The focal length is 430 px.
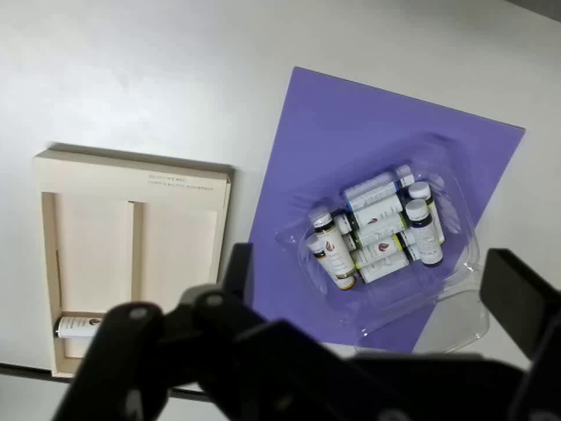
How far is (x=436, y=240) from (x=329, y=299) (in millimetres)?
157

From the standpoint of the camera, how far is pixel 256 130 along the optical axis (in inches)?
17.09

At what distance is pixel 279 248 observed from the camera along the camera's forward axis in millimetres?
500

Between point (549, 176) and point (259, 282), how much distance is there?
360mm

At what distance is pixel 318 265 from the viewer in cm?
51.6

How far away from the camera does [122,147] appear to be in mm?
431

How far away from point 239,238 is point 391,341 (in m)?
0.26

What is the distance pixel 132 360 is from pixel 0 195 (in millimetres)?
436

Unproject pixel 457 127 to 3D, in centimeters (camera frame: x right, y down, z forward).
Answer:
(18.7, -8.8, 45.0)

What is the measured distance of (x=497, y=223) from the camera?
1.670 ft

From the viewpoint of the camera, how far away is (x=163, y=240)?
1.580 ft

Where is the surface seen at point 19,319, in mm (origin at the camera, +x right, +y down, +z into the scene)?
(-309, 129, 515)

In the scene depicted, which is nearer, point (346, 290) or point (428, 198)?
point (428, 198)

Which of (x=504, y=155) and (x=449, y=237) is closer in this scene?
(x=504, y=155)

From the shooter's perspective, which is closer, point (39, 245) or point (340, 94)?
point (340, 94)

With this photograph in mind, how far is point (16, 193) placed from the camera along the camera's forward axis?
444 millimetres

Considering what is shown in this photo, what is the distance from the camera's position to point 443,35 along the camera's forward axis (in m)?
0.41

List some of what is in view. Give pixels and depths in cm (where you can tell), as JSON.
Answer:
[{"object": "light-wood tray", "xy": [134, 180], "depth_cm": 41.9}, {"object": "flat purple sheet", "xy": [334, 111], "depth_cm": 43.1}, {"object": "clear plastic box", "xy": [473, 256]}]
